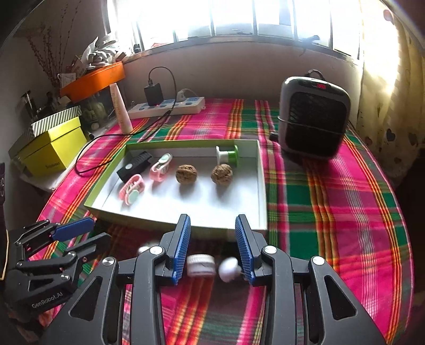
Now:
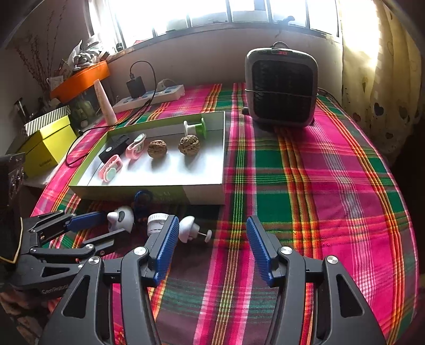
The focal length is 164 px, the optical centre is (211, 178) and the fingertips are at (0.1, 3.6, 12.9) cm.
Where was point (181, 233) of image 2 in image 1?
[225, 275]
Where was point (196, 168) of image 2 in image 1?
[229, 201]
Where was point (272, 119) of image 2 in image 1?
[302, 151]
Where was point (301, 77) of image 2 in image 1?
[334, 113]
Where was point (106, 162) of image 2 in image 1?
[127, 182]
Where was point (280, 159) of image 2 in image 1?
[309, 196]
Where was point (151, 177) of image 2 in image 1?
[181, 206]
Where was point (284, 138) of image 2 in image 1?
[312, 173]
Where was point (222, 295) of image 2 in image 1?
[257, 325]
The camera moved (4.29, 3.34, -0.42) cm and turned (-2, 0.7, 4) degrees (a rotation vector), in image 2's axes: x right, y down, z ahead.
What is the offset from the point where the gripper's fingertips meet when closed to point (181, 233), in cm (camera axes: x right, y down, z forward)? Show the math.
In image 1: (225, 275)
Lens distortion: too large to triangulate
Depth: about 13.5 cm
Right of the camera: about -2.6 cm
Down from the camera: about 4.9 cm
Offset = (right, down, depth) - fingertips = (-2.6, 4.9, 13.5) - (0.1, 3.6, 12.9) = (-2.7, 1.3, 0.6) cm
Between the fingers? maybe
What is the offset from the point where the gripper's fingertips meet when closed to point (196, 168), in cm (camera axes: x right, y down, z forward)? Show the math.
In image 1: (229, 201)
Lens distortion: small
With the camera's turn undone = (229, 201) rotated by (2, -0.7, -4) degrees = (228, 194)
Shift in x = 228 - 196 = 32 px
Pixels from centre = 228 - 211 = 17 px
Depth = (focal length * move right - pixels from centre * move ahead) / shift = (164 * 4.29 - 17 * (-0.42)) / 32 = (703.56 - (-7.14)) / 32 = 710.7 / 32 = 22.2 cm
Right of the camera = (x - centre x) * depth / focal length = (196 - 211) * 22.2 / 164 = -2.0 cm
Down from the camera = (y - centre y) * depth / focal length = (168 - 178) * 22.2 / 164 = -1.4 cm
Offset = (right, down, depth) - fingertips = (-2.0, -1.4, 22.2) - (0.1, 3.6, 12.9) = (-2.1, -5.0, 9.3) cm
Between the fingers? no
